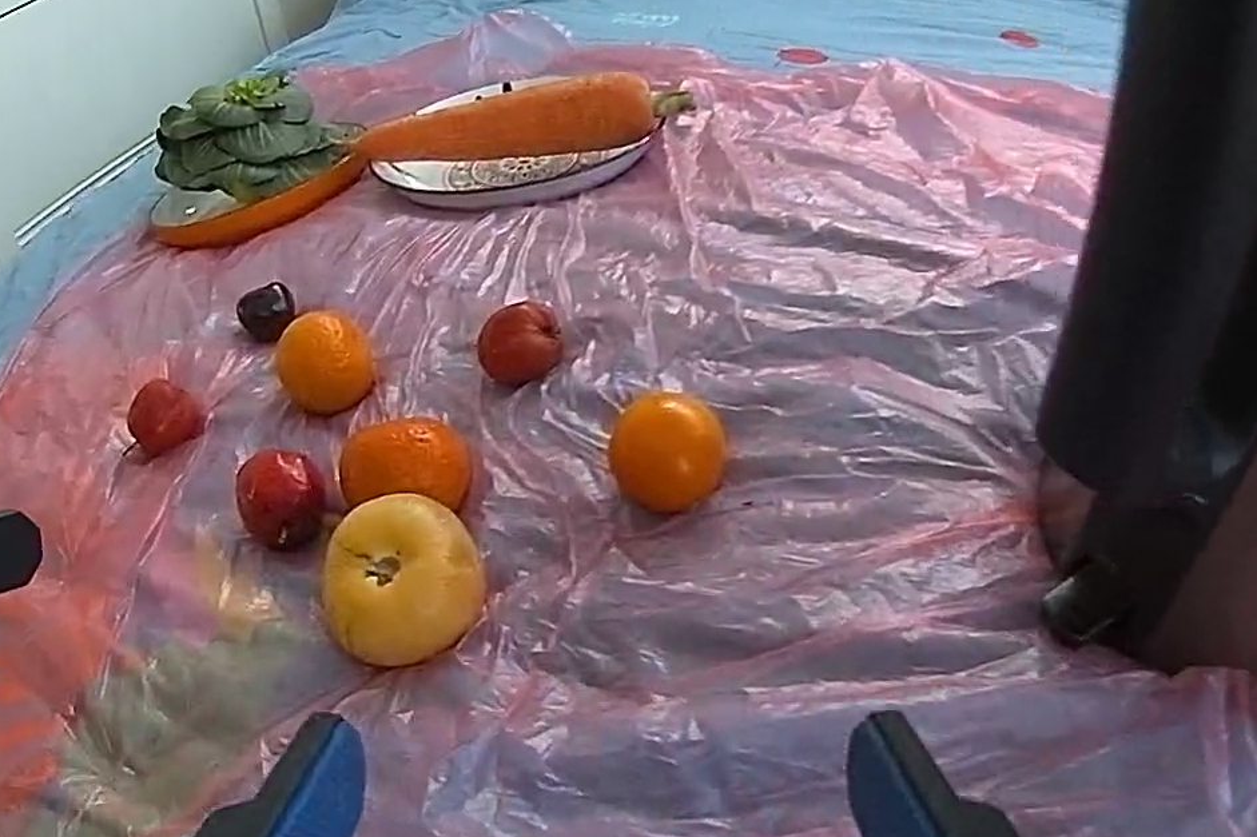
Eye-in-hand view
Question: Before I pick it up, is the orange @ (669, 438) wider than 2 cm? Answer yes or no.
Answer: Yes.

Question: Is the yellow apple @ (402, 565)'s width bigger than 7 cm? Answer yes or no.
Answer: No.

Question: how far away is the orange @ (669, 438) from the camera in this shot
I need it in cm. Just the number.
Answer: 26.0

